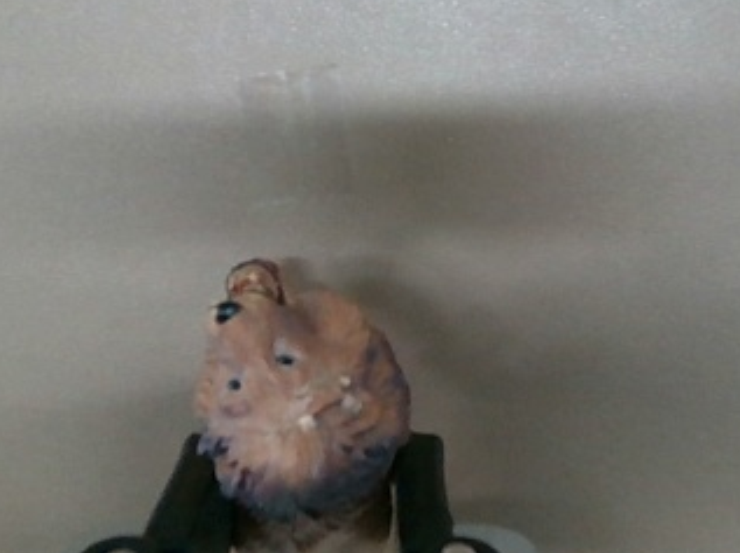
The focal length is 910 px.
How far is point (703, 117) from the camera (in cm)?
19.6
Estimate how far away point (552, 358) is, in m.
0.206
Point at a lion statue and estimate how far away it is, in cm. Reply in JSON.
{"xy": [295, 400], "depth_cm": 14.2}
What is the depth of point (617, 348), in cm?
20.4
